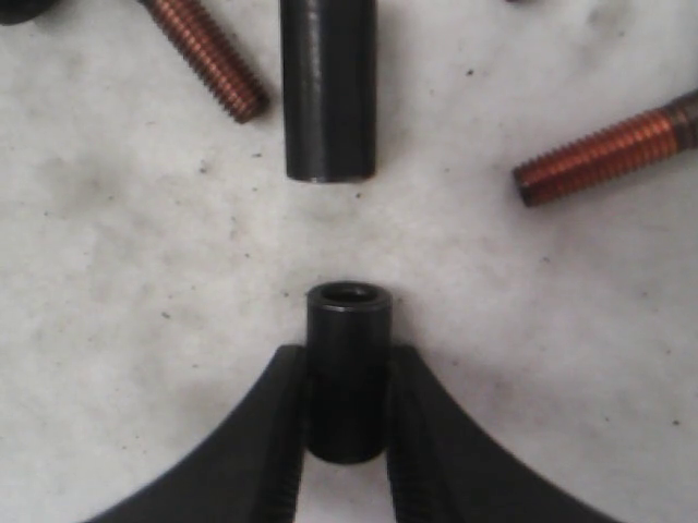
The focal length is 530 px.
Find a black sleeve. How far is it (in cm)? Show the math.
Location: (349, 311)
Endpoints: (345, 462), (350, 281)
Size in pixels = √((350 - 345)² + (462 - 281)²) = 181 px
Actual size ≈ 3.6 cm
Distance from the camera = focal length · actual size / size in pixels = 530 · 3.6 / 181 = 10.5 cm
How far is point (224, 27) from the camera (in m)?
0.109
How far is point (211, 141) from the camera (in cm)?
11.5
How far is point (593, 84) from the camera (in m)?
0.101
